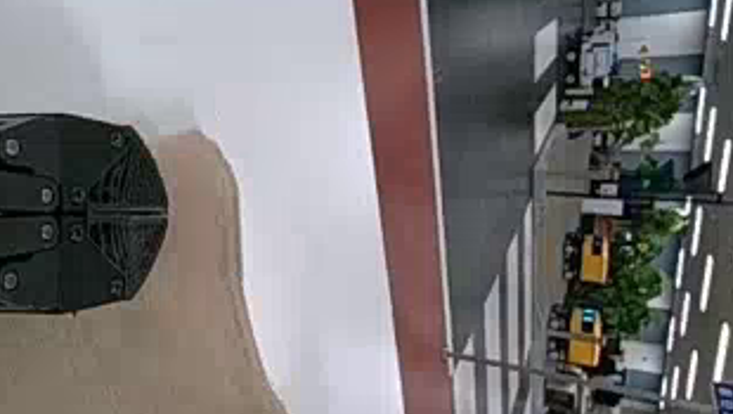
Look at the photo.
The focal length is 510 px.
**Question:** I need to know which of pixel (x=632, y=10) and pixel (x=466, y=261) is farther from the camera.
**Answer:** pixel (x=632, y=10)

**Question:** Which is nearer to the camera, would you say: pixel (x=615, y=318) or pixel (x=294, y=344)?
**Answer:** pixel (x=294, y=344)

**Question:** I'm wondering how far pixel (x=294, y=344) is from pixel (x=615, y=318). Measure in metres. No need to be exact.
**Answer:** 10.5

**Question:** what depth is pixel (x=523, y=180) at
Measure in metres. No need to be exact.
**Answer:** 5.9

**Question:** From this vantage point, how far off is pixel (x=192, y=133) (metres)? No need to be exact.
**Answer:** 0.3

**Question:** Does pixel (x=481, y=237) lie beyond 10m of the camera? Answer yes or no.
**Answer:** no

